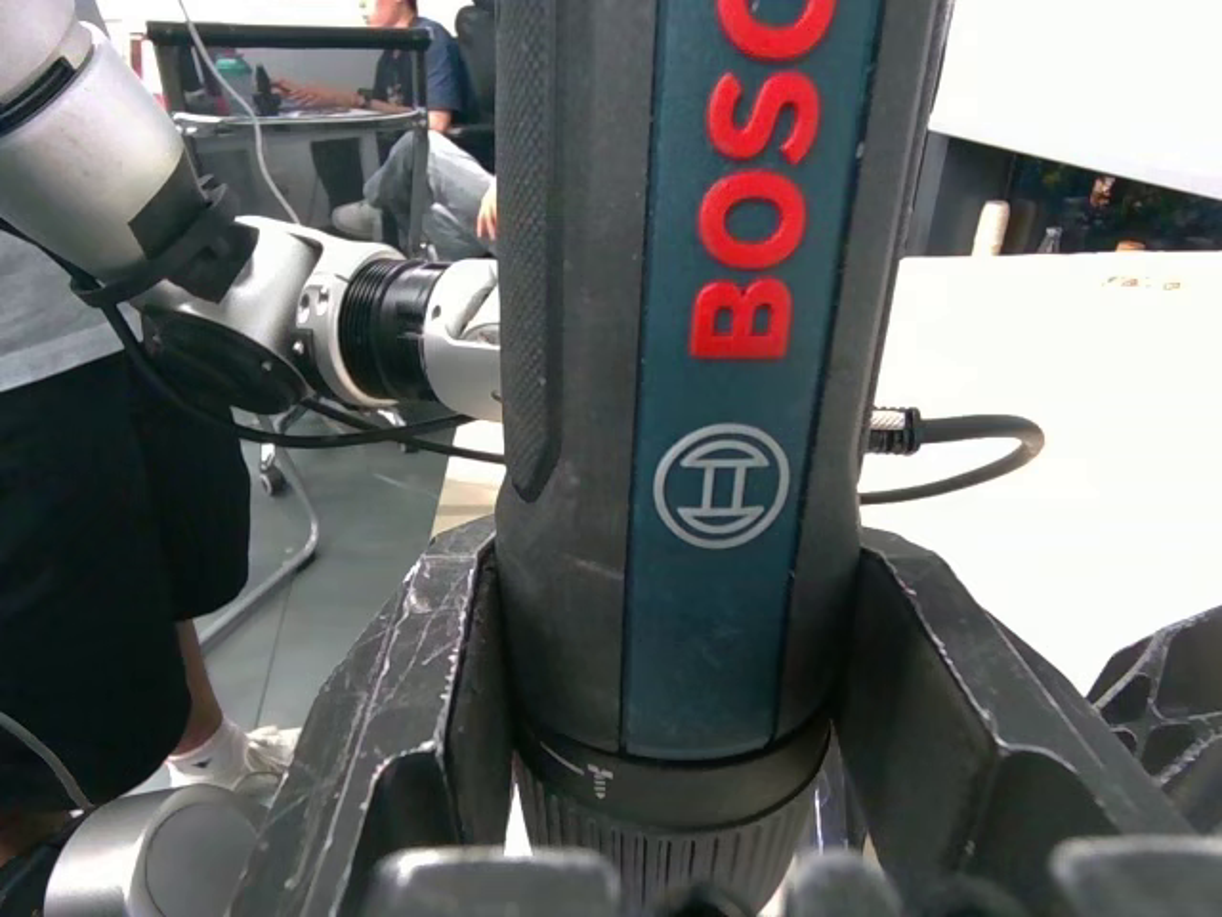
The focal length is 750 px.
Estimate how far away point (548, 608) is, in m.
0.071
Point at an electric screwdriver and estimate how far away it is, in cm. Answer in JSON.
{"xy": [707, 161], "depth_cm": 5.6}
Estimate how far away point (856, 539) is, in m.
0.075
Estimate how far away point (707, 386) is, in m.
0.061
